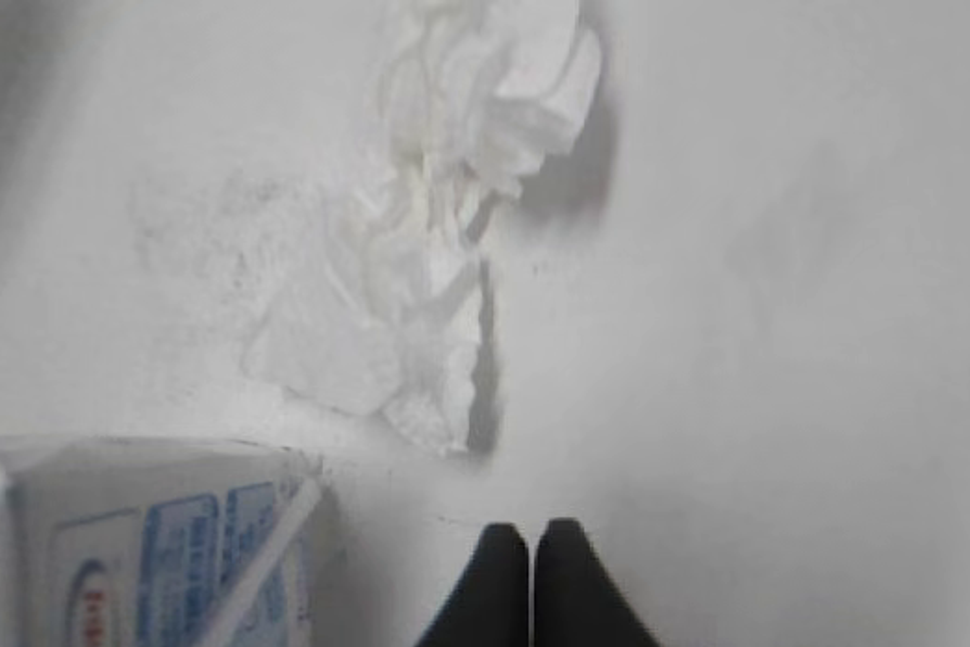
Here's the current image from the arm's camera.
### Robot, how far are your fingertips from the carton near (151, 633)? Give it in centimetres. Format: JSON
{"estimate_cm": 4.7}

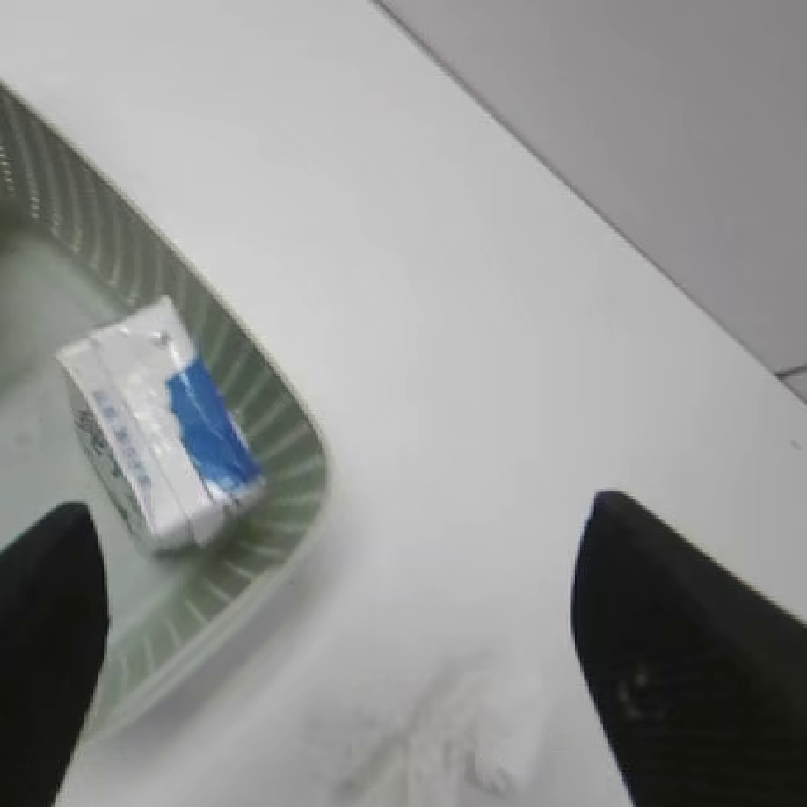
### Robot, how far are your fingertips from the tissue near (449, 748)? Give it in centimetres. Format: JSON
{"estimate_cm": 27.7}

